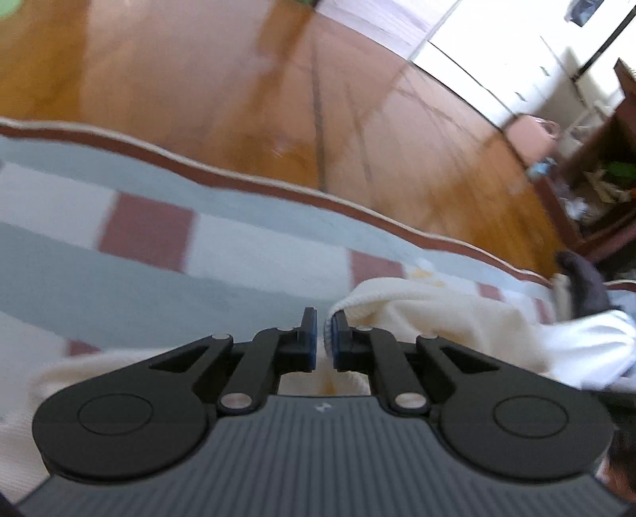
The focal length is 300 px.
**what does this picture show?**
a black gripper reaching toward a cream-white cloth that's lying on a checked blue, white and reddish-brown fabric, with a shiny wooden floor beyond.

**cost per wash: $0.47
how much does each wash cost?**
$0.47 per wash

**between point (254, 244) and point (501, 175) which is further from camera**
Point (501, 175).

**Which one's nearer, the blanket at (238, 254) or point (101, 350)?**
Point (101, 350).

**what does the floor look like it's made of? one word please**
wood

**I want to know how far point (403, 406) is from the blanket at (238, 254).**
180 mm.

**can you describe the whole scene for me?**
a black two-fingered gripper is at the bottom, with some pale cloth around its tips on top of a patterned fabric. past the fabric's edge there's a glossy brown floor with light reflecting off it. in the upper right there are white drawers or cabinets, a pinkish container and a dark reddish-brown piece of furniture with things in it.

